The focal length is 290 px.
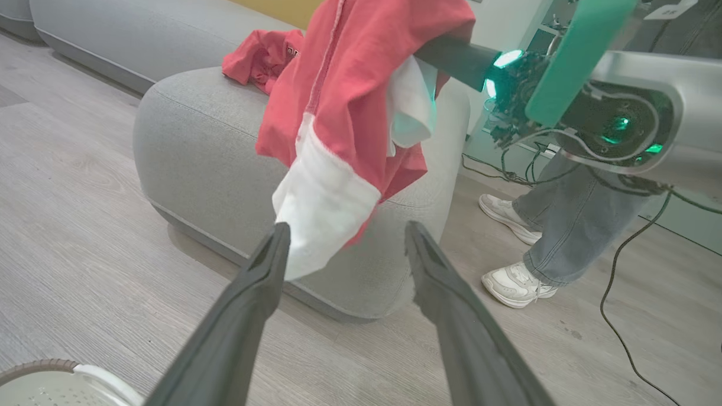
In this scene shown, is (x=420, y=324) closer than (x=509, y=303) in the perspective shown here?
Yes

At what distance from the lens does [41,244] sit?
0.54 meters

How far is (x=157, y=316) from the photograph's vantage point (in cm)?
51.3

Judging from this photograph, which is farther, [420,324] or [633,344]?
[633,344]

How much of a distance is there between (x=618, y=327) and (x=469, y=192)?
68.8 cm

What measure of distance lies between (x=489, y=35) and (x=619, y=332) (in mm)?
1441

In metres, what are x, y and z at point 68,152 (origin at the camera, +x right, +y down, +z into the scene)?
(-0.822, -0.140, 0.757)

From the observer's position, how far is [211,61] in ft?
2.86

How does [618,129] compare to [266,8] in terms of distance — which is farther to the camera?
[266,8]

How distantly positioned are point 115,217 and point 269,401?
1.778ft

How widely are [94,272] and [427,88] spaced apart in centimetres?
69.0

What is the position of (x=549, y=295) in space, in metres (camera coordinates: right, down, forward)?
(0.563, 0.276, 0.867)

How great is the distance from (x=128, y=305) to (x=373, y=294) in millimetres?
447

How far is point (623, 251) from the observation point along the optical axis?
1314 mm

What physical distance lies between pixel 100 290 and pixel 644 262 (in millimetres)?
1945

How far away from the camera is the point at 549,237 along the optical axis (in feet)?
2.52

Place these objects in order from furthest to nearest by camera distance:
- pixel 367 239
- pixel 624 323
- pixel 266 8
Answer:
pixel 266 8 → pixel 624 323 → pixel 367 239

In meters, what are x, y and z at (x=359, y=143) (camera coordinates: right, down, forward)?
(-0.002, -0.040, 0.193)

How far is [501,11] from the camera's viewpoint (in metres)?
1.43

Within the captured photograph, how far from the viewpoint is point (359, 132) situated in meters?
0.19

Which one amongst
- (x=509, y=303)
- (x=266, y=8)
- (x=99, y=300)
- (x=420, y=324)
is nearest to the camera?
(x=99, y=300)

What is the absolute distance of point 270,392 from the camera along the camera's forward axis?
479mm

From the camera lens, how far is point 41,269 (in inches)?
19.88
